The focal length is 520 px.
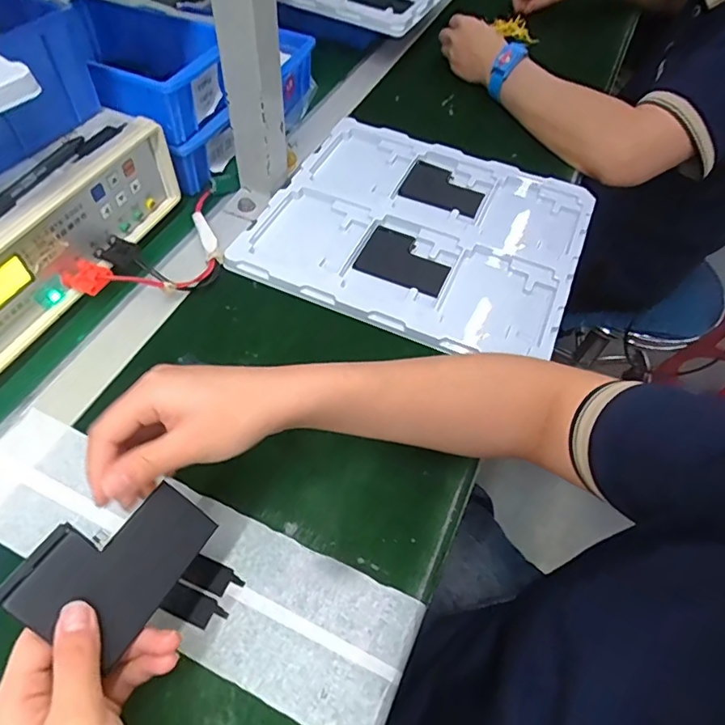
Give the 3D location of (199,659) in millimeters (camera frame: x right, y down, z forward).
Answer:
(-102, 186, 326)

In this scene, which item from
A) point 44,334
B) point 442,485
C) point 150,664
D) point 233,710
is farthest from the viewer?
point 44,334

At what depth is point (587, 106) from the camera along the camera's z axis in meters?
0.602

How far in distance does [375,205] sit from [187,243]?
0.201 metres

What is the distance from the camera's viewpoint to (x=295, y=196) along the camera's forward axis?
57.1 cm

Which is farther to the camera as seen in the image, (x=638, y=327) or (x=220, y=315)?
(x=638, y=327)

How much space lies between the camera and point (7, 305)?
0.413m

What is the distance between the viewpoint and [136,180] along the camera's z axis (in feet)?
1.591

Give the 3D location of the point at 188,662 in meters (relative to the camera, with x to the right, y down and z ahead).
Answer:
(-0.108, 0.187, 0.325)

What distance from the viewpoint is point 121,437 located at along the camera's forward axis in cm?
28.2

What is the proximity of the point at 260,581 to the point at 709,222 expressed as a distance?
2.507 feet

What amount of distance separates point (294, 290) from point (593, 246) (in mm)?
575

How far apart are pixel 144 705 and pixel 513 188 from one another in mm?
581

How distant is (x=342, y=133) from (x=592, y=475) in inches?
19.51

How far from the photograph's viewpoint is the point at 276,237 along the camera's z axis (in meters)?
0.531

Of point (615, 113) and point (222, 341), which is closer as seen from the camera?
point (222, 341)

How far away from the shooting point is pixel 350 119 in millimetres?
642

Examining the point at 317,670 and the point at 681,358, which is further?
the point at 681,358

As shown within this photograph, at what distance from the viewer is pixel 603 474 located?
321mm

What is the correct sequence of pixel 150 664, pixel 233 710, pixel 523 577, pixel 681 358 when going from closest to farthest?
1. pixel 150 664
2. pixel 233 710
3. pixel 523 577
4. pixel 681 358

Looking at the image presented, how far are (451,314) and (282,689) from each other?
31.9 centimetres

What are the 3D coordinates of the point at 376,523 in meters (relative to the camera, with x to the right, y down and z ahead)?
(0.010, 0.118, 0.381)

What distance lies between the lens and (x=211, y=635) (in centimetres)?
33.5
